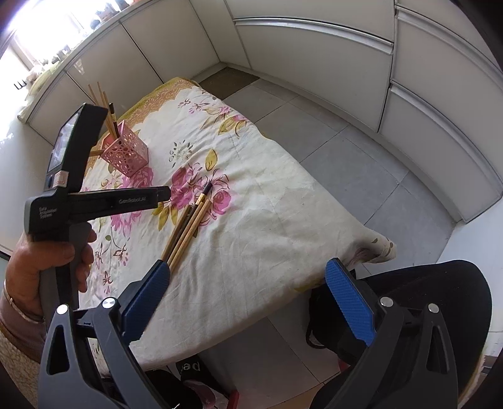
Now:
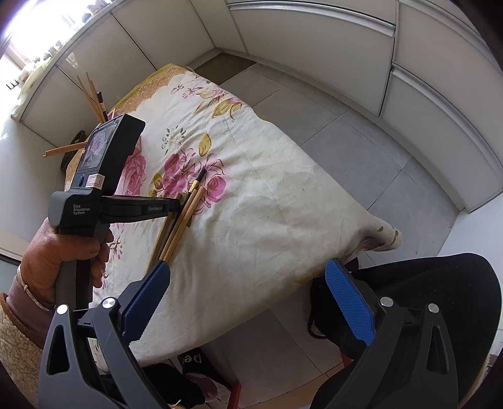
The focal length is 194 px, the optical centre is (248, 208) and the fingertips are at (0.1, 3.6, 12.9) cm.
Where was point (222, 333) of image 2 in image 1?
[223, 338]
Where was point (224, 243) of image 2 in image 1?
[228, 252]
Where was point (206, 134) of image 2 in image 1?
[212, 149]
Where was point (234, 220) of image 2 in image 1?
[238, 232]
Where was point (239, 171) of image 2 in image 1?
[243, 186]
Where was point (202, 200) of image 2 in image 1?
[208, 212]
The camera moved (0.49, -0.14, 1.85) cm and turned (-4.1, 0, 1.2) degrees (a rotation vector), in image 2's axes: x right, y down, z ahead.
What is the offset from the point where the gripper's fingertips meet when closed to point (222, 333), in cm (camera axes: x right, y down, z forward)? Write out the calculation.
Match in image 1: (223, 338)
Lens distortion: too large to triangulate
Estimated depth ≈ 20.6 cm
Right of the camera ≈ -3.2 cm
Down from the camera ≈ 15.7 cm
Offset = (right, down, depth) − fingertips = (-3.2, 15.7, 20.6) − (0.1, 3.6, 12.9) = (-3.3, 12.1, 7.7) cm
Would closing now pinch that exact spot? no
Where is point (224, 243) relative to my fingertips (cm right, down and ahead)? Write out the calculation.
Match in image 1: (228, 252)
Lens distortion: small
Without the rotation = (228, 252) rotated by (4.1, 0, -1.2) degrees = (229, 238)
Parallax in x = 229 − 224 = 5 px, too small to triangulate
Estimated depth ≈ 23.5 cm
Right of the camera = (x − centre x) × depth ÷ focal length = (224 − 248) × 23.5 ÷ 194 = -2.9 cm
Down from the camera = (y − centre y) × depth ÷ focal length = (243 − 208) × 23.5 ÷ 194 = 4.2 cm
Offset = (right, down, depth) − fingertips = (-2.9, 4.2, 23.5) − (0.1, 3.6, 12.9) = (-3.0, 0.6, 10.6) cm
Would closing now pinch that exact spot? no
